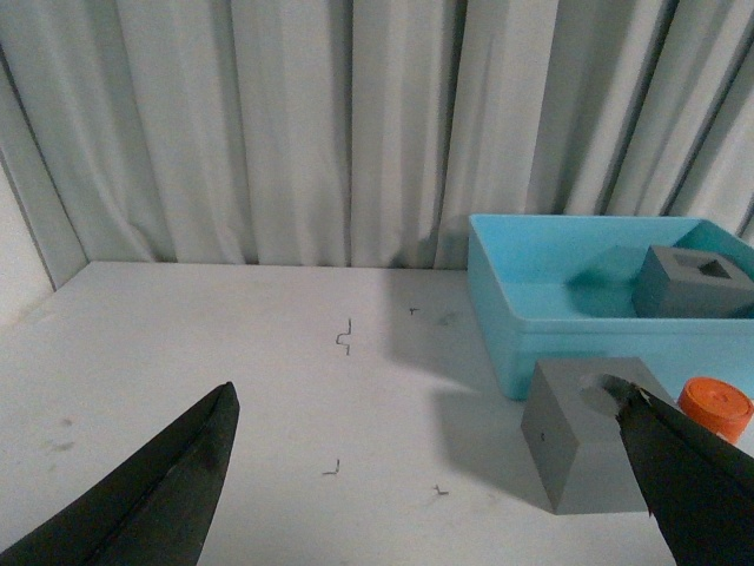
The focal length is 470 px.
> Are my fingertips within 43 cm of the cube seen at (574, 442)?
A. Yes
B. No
A.
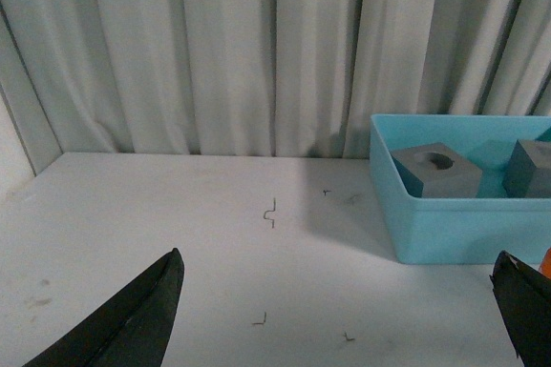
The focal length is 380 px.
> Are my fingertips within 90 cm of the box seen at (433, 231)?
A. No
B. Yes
B.
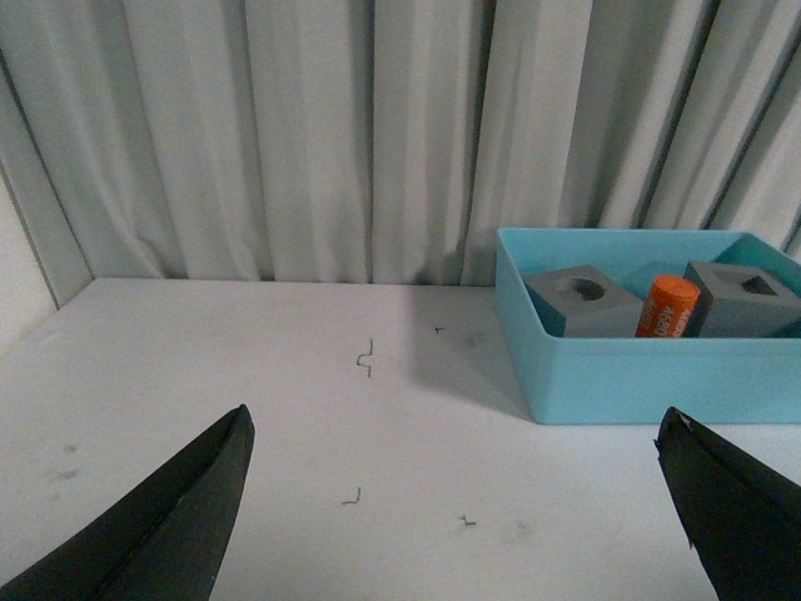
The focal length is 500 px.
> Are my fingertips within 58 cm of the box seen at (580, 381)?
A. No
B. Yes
B.
